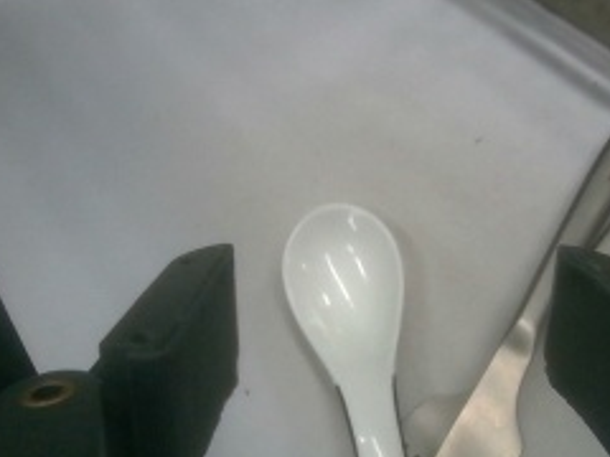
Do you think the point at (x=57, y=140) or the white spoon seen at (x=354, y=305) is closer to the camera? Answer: the white spoon seen at (x=354, y=305)
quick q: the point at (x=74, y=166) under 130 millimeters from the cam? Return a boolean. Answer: false
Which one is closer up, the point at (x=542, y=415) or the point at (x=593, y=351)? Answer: the point at (x=593, y=351)
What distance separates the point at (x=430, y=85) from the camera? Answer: 242 millimeters
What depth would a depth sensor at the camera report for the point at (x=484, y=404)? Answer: 164 millimeters
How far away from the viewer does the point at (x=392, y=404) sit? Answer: 163 millimeters
